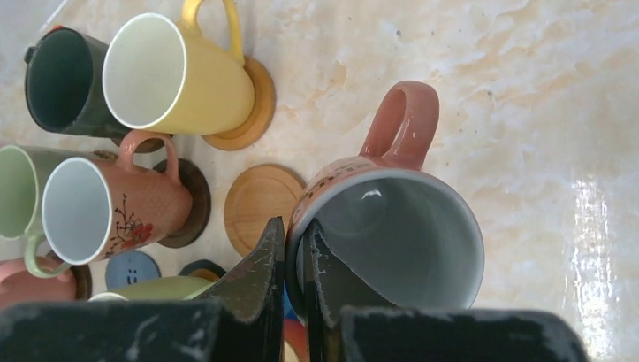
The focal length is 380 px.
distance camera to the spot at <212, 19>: 36.9cm.
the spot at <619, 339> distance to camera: 24.7cm.
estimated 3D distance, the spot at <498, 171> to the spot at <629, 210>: 7.9cm.
